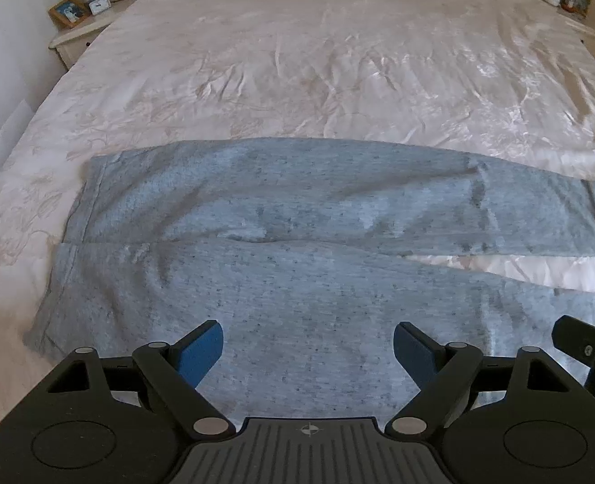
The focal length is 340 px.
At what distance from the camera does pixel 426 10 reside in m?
0.745

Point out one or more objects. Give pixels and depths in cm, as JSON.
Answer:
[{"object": "nightstand", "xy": [82, 25], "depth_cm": 117.4}, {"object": "wrinkled cream cover", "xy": [335, 61], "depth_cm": 58.4}]

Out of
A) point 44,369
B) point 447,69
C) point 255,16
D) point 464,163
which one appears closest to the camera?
point 44,369

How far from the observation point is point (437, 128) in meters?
0.472

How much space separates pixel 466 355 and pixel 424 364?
20 mm

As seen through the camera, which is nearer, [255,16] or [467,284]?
[467,284]

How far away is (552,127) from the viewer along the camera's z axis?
47.2 cm

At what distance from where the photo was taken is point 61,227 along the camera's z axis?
41.8 cm

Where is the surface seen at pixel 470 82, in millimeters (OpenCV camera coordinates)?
(336, -318, 544)

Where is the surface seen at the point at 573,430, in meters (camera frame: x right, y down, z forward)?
(0.059, 0.040, 0.045)

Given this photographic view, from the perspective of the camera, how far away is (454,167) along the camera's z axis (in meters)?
0.428

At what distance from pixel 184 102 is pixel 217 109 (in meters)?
0.077

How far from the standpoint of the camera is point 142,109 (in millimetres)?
548

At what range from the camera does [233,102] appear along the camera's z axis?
1.756 ft

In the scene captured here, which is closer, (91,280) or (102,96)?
(91,280)

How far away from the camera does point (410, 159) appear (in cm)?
43.9

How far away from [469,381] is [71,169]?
62.0cm

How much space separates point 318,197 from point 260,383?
0.230 meters
